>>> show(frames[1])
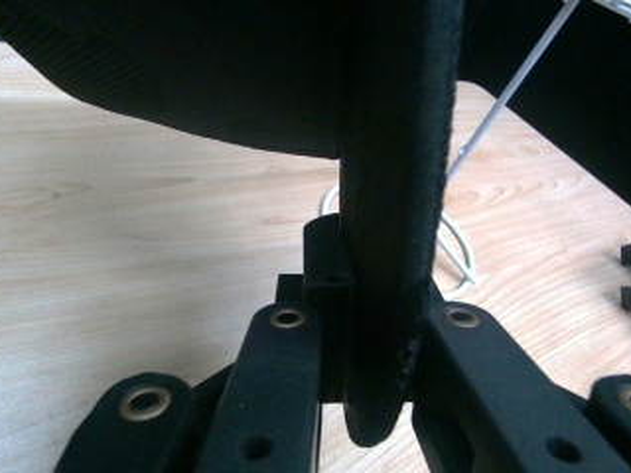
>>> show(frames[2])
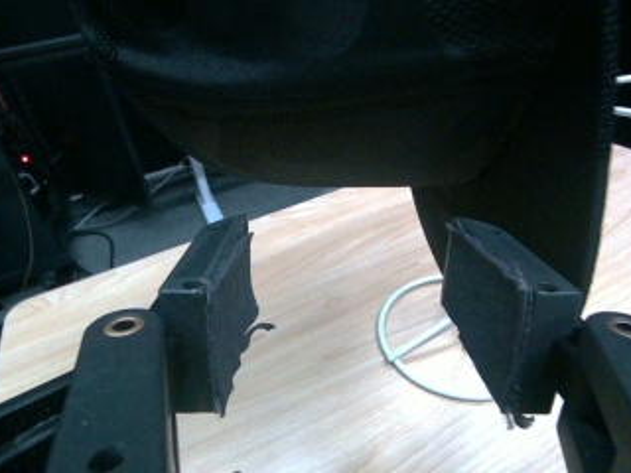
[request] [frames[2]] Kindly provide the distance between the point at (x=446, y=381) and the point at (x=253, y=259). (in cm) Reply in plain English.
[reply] Looks like 24.6 cm.
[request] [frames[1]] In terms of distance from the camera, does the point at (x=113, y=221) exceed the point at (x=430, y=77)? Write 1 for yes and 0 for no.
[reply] 1
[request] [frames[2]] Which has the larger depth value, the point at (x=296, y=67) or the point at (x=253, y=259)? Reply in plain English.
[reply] The point at (x=253, y=259) is further away.
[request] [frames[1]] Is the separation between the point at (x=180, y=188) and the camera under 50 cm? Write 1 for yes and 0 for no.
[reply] 1
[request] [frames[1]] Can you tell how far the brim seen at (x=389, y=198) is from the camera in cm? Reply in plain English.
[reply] Looks like 5.9 cm.
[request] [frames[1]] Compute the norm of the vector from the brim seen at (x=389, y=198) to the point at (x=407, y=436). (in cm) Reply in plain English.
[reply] Best guess: 21.3 cm.
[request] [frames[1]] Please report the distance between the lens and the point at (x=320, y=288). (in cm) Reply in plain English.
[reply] 7.8 cm, roughly.
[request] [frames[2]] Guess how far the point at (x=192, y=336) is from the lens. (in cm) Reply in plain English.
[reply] The depth is 7.5 cm.
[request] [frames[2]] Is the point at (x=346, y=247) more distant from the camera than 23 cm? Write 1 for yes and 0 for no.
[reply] 1
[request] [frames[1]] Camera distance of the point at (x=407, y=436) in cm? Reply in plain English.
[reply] 23.4 cm from the camera.
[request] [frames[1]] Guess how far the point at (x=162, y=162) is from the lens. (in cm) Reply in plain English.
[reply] Maybe 32.4 cm.
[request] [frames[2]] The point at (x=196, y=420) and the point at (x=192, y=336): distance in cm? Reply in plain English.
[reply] About 28.6 cm.
